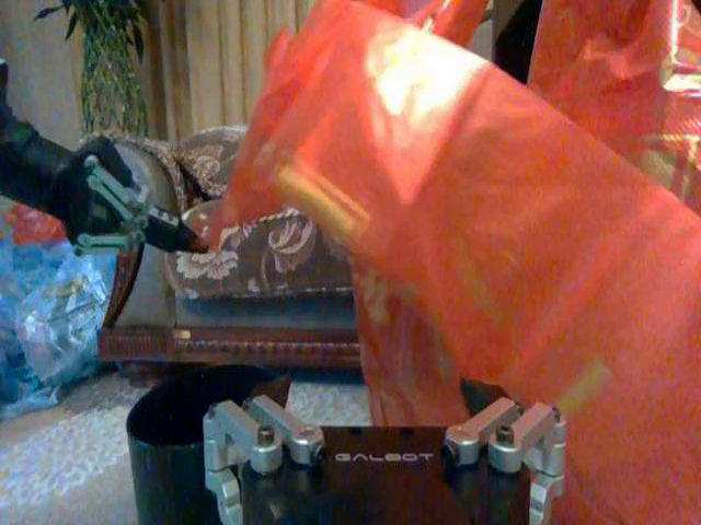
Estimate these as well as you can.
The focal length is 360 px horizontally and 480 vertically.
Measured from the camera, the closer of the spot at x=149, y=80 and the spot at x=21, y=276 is the spot at x=21, y=276.
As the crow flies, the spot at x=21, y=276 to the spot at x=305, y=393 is 113.1cm.
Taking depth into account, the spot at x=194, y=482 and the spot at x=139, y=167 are 86.4cm apart.
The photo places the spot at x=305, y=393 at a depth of 108.4cm.
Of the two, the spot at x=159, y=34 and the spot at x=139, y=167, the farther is the spot at x=159, y=34.
